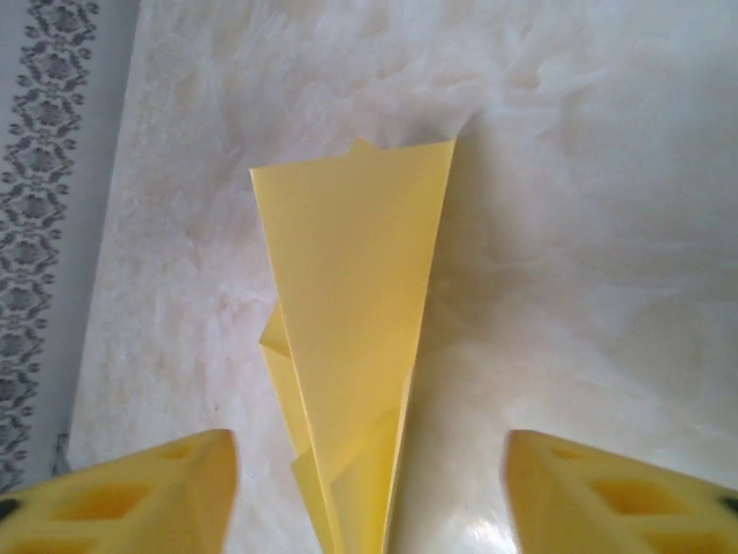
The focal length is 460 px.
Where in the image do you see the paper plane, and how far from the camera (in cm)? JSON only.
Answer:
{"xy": [352, 346], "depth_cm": 15.3}

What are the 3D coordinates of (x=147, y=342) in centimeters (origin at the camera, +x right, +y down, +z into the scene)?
(-19.9, 5.4, 40.3)

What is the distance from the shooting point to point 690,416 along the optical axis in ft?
0.37

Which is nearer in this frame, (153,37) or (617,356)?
(617,356)

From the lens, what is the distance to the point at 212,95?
14.16 inches

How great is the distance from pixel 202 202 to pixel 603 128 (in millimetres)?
292

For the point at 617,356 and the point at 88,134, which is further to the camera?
the point at 88,134

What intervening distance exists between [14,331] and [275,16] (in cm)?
53.2

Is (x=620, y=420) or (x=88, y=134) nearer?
(x=620, y=420)

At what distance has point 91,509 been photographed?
7.0cm

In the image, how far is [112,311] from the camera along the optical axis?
498 millimetres

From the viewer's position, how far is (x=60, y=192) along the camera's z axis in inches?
22.84

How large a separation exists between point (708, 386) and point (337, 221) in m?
0.11

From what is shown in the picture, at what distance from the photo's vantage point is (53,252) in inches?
23.02

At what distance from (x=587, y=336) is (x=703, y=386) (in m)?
0.03

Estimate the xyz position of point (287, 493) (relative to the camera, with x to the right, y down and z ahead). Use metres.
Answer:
(-0.041, 0.107, 0.229)

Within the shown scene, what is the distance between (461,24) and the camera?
0.18 m

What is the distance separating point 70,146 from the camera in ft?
1.90
